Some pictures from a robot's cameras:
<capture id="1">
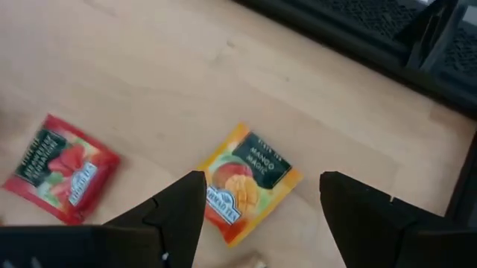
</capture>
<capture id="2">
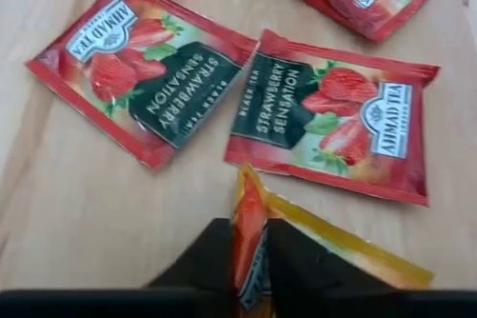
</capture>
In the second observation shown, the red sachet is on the right.
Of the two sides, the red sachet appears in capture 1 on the left.
